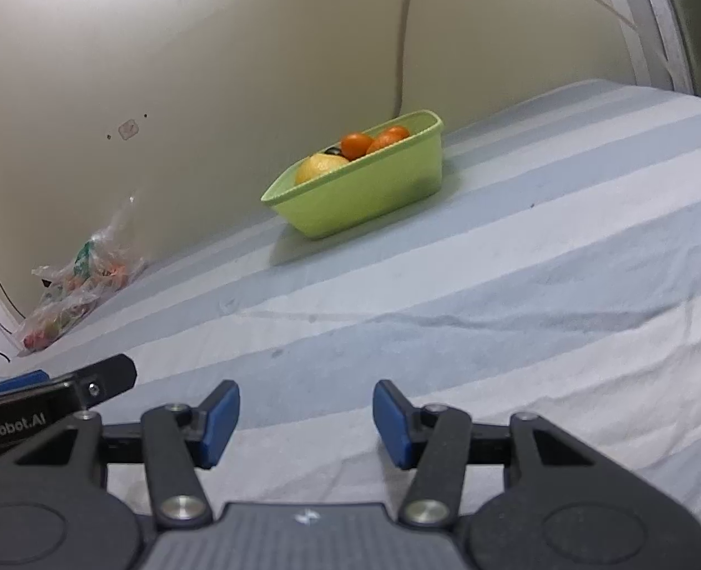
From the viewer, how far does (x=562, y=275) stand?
0.190 meters

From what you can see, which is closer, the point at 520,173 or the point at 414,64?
the point at 520,173

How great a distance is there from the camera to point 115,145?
0.561 m

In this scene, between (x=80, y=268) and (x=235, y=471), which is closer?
(x=235, y=471)

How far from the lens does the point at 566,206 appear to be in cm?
23.7

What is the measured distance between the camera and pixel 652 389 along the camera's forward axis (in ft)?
0.386

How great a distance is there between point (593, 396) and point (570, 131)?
0.303 m

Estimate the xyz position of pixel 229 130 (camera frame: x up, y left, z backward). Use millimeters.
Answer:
(227, 173, -556)

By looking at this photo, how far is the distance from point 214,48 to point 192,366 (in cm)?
45.3

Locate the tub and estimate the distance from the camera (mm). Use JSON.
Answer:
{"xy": [364, 196], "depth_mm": 344}

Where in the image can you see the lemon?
(317,169)

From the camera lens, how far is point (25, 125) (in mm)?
530

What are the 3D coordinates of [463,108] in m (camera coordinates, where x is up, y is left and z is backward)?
(0.246, -0.163, -0.529)

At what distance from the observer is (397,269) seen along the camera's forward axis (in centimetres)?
26.8

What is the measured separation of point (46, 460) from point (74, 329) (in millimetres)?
616

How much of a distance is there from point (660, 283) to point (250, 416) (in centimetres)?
21.7

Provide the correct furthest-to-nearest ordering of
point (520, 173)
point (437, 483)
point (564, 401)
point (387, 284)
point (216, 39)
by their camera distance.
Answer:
point (216, 39)
point (520, 173)
point (387, 284)
point (564, 401)
point (437, 483)

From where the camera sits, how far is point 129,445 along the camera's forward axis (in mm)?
77

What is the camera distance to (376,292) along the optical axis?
257mm
